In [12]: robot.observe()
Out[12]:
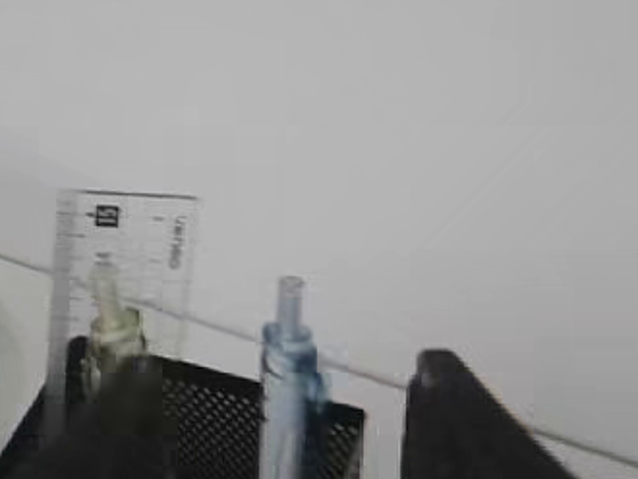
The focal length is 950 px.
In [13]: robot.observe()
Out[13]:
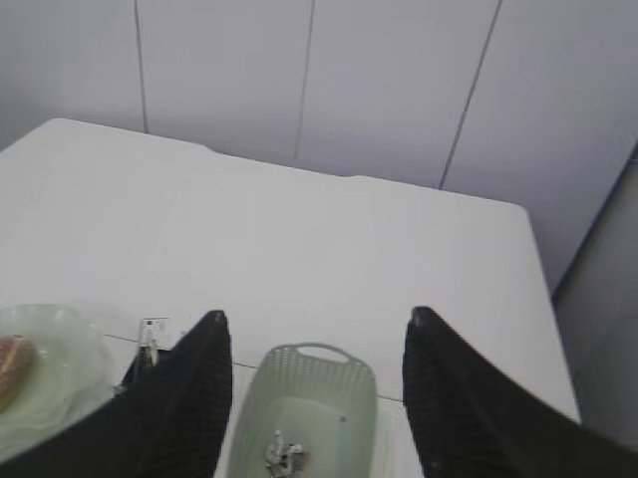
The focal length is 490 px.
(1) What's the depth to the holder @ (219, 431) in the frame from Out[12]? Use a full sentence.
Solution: The holder @ (219, 431) in the frame from Out[12] has a depth from the camera of 0.231 meters.
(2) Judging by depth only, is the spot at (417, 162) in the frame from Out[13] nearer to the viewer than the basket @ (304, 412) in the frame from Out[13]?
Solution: No
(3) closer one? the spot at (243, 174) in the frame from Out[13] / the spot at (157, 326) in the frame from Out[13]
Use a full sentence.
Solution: Between the spot at (243, 174) in the frame from Out[13] and the spot at (157, 326) in the frame from Out[13], the one more in the foreground is the spot at (157, 326) in the frame from Out[13].
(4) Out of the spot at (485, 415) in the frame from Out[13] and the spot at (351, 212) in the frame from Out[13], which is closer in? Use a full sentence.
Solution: Looking at the spot at (485, 415) in the frame from Out[13] and the spot at (351, 212) in the frame from Out[13], the camera sits closer to the spot at (485, 415) in the frame from Out[13].
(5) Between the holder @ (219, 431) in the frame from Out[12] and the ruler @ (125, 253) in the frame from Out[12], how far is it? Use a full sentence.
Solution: In the real scene, the ruler @ (125, 253) in the frame from Out[12] and the holder @ (219, 431) in the frame from Out[12] are separated by 0.054 meters, point to point.
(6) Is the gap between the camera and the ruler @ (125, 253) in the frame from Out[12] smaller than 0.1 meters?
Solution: No
